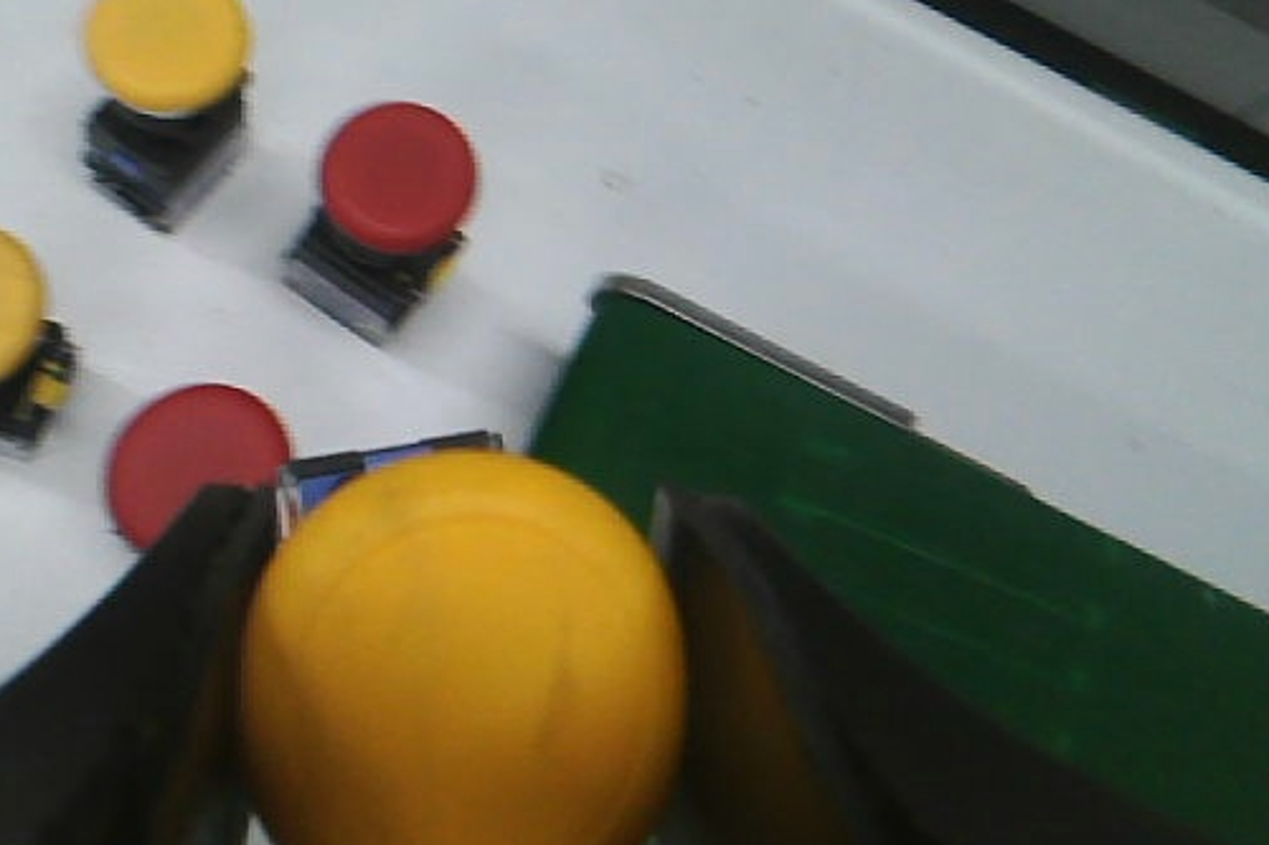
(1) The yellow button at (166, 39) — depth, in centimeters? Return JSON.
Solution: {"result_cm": 28.4}
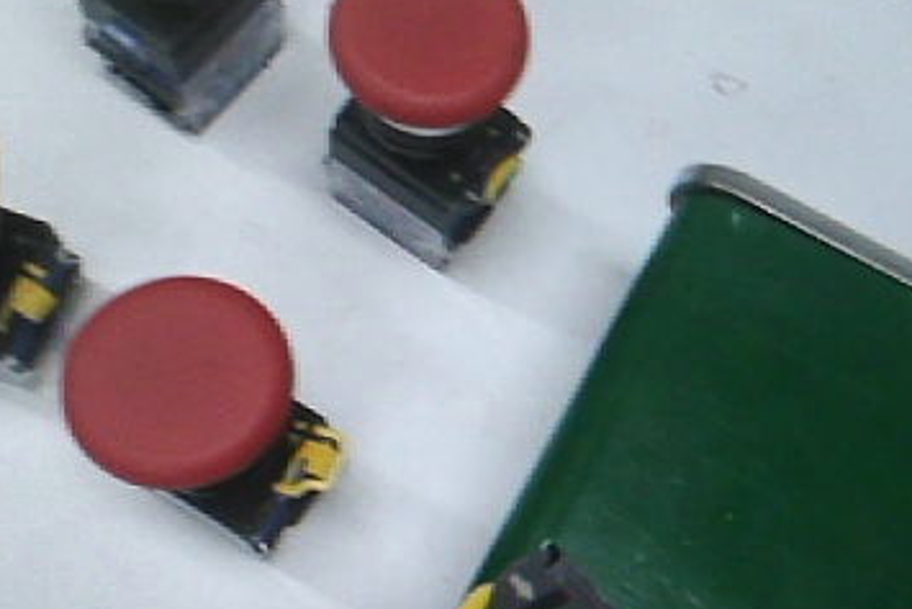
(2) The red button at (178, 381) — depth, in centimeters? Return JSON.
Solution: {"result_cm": 21.2}
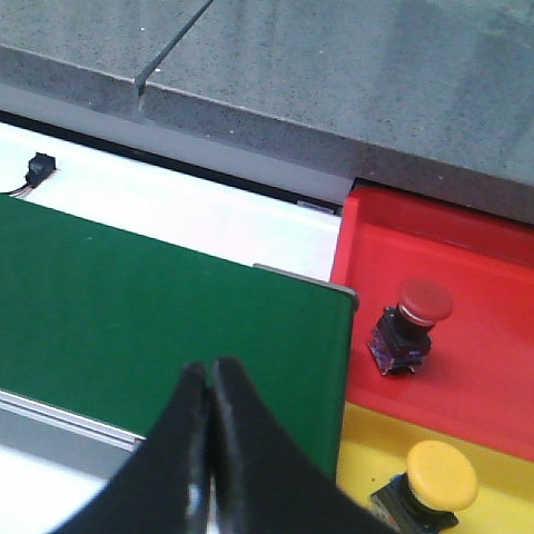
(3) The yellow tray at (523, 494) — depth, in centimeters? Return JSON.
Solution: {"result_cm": 36.8}
